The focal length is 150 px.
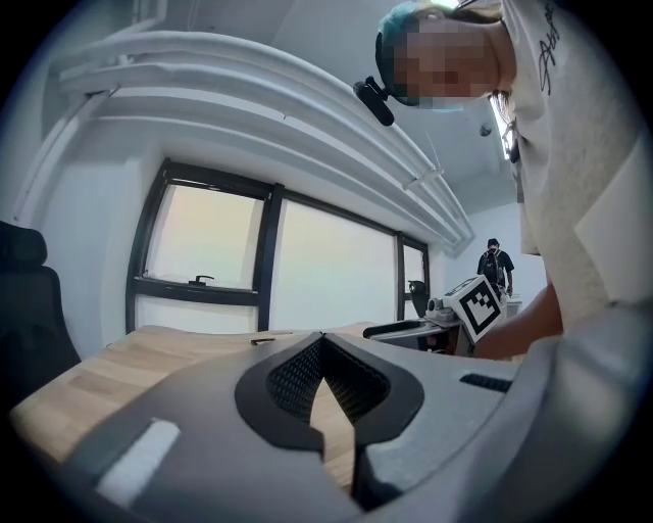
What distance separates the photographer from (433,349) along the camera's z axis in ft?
0.515

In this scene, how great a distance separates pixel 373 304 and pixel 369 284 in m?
0.245

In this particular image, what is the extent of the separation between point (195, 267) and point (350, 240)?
54.96 inches

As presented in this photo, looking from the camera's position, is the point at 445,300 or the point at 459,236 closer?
the point at 445,300

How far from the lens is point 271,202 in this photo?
3.730ft

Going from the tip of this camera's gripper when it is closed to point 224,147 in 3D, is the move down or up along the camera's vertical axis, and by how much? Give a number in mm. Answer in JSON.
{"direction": "up", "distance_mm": 738}

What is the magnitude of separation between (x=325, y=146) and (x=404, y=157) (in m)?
0.665

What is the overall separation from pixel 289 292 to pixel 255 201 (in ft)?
2.565

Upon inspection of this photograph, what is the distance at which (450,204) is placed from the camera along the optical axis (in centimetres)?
153.3

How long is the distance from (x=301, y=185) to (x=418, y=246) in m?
2.109

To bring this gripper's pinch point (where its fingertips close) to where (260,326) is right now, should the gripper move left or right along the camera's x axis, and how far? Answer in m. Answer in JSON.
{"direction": "left", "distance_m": 0.440}

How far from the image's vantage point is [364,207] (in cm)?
149.9

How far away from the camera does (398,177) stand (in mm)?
1261

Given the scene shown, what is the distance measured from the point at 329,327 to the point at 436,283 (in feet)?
6.709

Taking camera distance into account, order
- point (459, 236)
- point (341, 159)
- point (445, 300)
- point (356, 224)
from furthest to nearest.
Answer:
1. point (459, 236)
2. point (356, 224)
3. point (341, 159)
4. point (445, 300)

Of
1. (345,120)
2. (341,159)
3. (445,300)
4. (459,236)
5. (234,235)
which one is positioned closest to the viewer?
(445,300)

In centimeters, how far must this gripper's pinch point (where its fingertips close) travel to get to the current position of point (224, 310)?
110.5

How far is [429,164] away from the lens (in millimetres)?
1057

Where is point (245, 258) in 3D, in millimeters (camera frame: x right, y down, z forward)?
(-578, 36, 1064)

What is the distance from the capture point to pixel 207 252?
3.052 ft

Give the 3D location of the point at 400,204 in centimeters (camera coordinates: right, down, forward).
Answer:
(90.9, -58.5, 166.7)

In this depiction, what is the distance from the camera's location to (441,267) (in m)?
2.195

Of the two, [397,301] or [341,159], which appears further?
[397,301]

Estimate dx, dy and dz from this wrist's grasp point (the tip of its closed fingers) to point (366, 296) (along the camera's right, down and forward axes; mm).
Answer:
(462, 412, 1500)

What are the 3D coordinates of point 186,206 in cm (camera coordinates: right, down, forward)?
(-99.8, -34.3, 87.0)

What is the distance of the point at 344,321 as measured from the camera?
55.50 inches

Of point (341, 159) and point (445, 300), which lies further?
point (341, 159)
